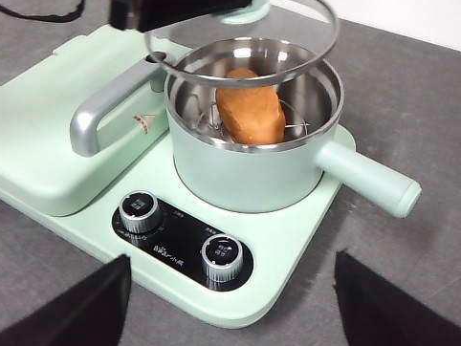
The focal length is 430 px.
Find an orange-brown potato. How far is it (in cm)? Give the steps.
Location: (252, 115)
Opposite edges: (221, 117), (283, 114)
Span in pixels = √((283 − 221)² + (117 − 114)²) = 62 px
Actual span ≈ 5.5 cm
Depth = focal length × actual span ÷ span in pixels = 430 × 5.5 ÷ 62 = 38.1 cm
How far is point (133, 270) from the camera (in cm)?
35.1
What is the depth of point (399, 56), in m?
0.662
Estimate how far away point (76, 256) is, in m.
0.421
